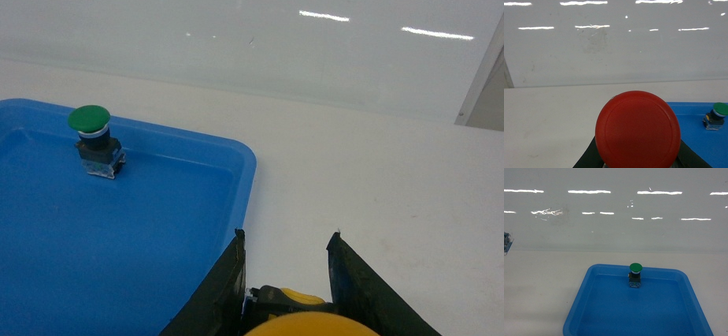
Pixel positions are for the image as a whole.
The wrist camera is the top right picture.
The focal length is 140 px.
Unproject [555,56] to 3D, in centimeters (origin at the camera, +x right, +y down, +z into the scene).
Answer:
(-22.5, -10.9, 49.4)

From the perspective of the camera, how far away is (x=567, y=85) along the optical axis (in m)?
0.54

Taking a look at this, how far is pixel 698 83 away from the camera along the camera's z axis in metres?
0.52

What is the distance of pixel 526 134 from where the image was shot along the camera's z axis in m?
0.38

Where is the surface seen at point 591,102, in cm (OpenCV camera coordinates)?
(-9.1, 4.7, 45.8)

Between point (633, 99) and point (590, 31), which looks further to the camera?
point (590, 31)

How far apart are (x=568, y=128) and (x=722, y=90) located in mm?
517

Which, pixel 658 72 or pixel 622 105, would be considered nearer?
pixel 622 105

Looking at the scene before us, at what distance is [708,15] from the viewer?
1.516 feet

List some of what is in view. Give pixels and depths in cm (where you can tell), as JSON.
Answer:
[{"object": "red button", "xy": [638, 132], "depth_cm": 6.3}, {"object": "white counter", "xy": [549, 116], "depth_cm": 42.2}, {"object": "blue box", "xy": [700, 140]}]

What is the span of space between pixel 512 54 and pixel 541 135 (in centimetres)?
31.4

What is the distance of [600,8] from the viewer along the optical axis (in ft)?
1.43

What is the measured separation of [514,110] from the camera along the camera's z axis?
1.448 ft

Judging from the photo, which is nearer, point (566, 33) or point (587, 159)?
point (587, 159)

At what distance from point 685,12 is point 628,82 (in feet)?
0.99

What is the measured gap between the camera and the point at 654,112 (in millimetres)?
65

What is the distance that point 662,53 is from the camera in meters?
0.51

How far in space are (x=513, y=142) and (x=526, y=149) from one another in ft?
0.15
